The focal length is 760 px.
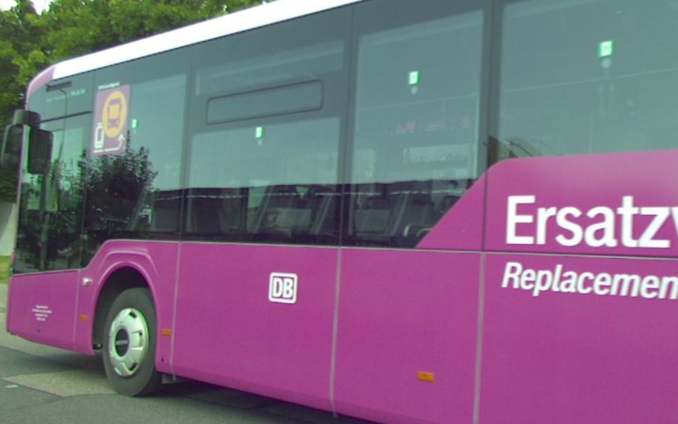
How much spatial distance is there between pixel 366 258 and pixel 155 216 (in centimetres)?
286

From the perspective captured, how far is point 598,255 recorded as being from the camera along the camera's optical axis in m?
3.80

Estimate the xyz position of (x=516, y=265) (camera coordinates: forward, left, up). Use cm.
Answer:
(417, -99, -29)

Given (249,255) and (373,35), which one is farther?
(249,255)

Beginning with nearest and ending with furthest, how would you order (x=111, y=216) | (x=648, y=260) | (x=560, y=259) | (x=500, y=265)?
(x=648, y=260) → (x=560, y=259) → (x=500, y=265) → (x=111, y=216)

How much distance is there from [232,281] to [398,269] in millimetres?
1652

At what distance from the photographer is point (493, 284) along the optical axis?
4.27 m

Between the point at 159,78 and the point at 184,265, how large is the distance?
5.90 ft

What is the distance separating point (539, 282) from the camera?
159 inches

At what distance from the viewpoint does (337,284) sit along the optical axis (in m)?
5.12

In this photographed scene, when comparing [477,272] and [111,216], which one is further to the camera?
[111,216]

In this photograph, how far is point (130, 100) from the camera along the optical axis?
735 cm

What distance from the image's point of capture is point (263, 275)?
5.68 metres

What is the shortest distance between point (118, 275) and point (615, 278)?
16.7 ft

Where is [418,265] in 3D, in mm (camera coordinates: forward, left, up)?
(4662, -490, -321)

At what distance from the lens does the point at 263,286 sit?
5.65 meters

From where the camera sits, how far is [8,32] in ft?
77.9

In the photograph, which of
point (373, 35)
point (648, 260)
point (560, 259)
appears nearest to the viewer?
point (648, 260)

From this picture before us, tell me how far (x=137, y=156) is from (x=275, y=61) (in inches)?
102

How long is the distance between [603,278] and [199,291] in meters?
3.42

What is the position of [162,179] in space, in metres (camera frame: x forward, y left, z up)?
(7.22, 1.62, 0.30)

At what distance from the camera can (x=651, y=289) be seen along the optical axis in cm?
362

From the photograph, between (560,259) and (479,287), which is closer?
(560,259)
